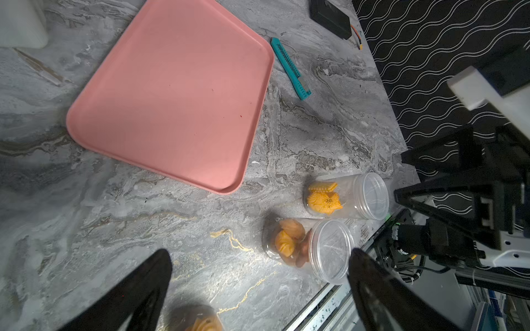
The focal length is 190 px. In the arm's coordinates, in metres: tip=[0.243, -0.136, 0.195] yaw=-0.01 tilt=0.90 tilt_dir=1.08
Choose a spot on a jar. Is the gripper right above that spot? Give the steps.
Jar: at (348, 197)
Where the gripper would land: (192, 235)
Offset right in the image ~ 0.222 m
Offset up in the image ~ 0.050 m
Image right, in the arm's axes = (cos(yaw), sin(yaw)) = (cos(-0.01), sin(-0.01)) = (1.000, -0.010)
Image up, in the arm's axes = (-sin(yaw), cos(yaw)) = (0.010, 1.000)
Move = offset right * image right + offset up * image up = 0.222 * (1.000, -0.010) + 0.050 * (0.010, 1.000) = (0.223, 0.048) m
Goal = tip + move = (0.243, -0.136) + (0.223, 0.048) = (0.466, -0.088) m
Length of the move = sqrt(0.223**2 + 0.048**2) = 0.228 m
Lined up (within 0.02 m)? 0.228 >= 0.02, so no
